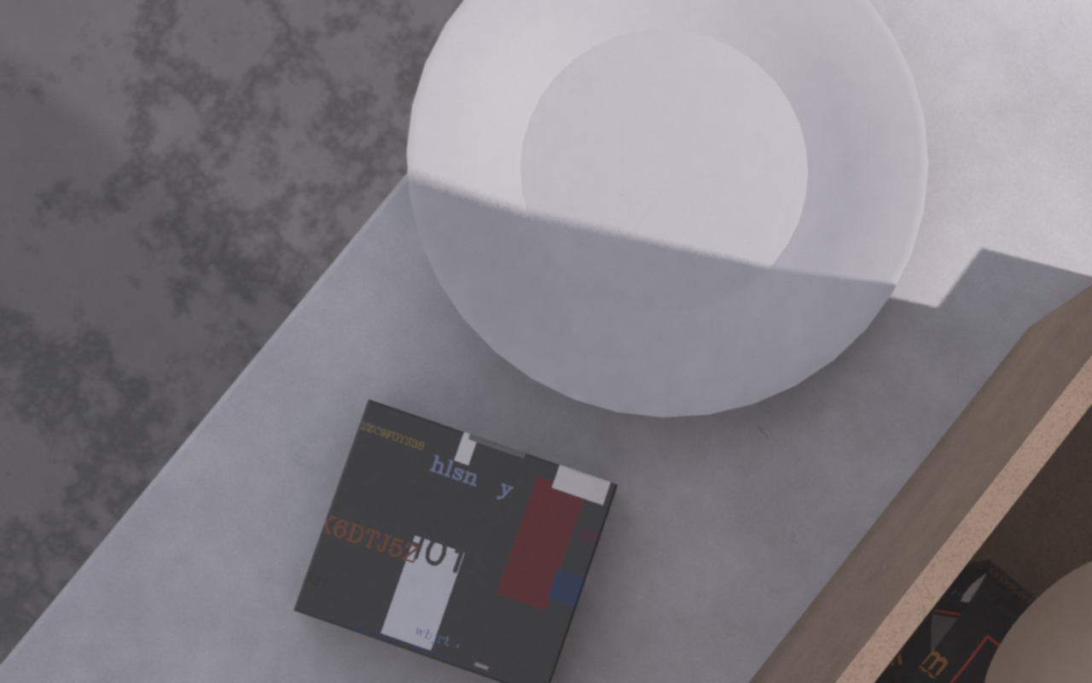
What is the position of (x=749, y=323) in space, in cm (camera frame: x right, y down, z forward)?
(6.6, -0.6, 82.1)

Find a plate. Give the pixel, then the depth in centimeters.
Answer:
[667,189], 83.2 centimeters

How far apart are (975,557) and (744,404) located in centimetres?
9.2

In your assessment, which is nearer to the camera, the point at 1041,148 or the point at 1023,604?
the point at 1023,604

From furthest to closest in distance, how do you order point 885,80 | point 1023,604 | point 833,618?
point 885,80 → point 1023,604 → point 833,618

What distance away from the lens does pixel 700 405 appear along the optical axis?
0.804m

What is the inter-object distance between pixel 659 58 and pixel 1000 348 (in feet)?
0.485

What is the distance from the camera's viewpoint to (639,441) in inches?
32.48

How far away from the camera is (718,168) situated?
32.82 inches

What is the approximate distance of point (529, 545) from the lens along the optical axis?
0.792 m

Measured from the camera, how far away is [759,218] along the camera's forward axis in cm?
83.2

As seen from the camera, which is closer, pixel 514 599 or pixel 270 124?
pixel 514 599

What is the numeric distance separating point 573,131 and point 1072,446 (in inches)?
7.61

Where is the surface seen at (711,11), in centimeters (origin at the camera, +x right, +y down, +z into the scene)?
(5.5, -10.9, 83.7)

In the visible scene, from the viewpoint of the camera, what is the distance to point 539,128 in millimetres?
835

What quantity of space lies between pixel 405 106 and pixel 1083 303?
0.923m

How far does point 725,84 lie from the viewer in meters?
0.837

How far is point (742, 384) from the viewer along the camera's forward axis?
80.7cm
